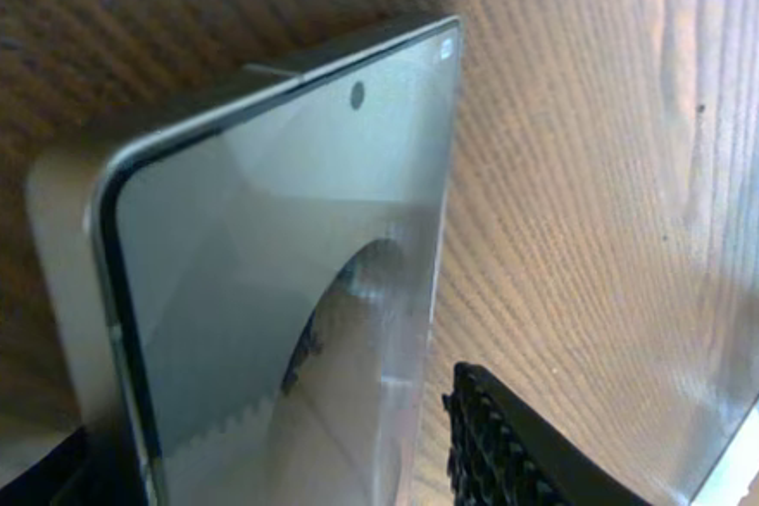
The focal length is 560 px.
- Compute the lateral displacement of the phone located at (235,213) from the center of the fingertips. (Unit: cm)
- 1.1 centimeters left
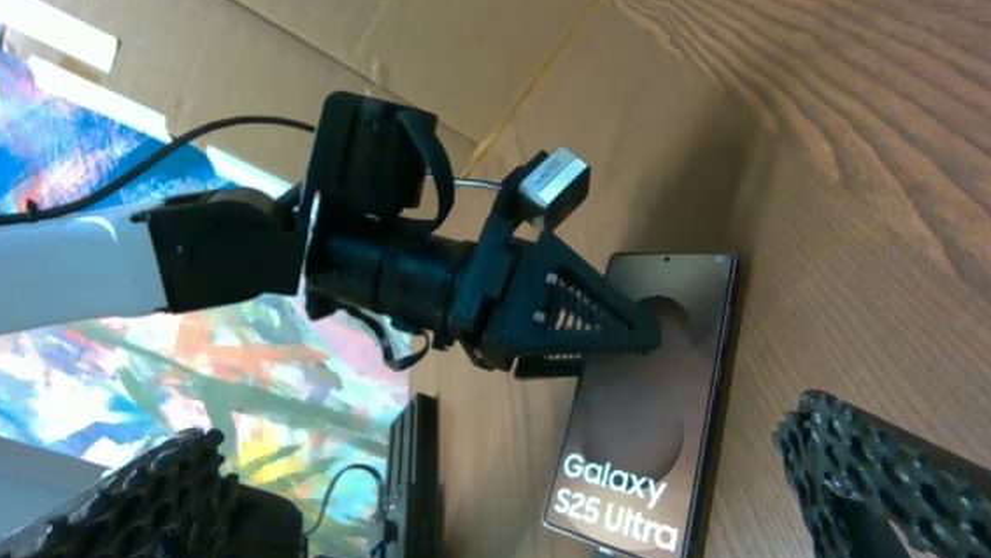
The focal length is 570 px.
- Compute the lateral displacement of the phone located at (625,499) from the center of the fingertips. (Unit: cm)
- 7.2 centimeters right
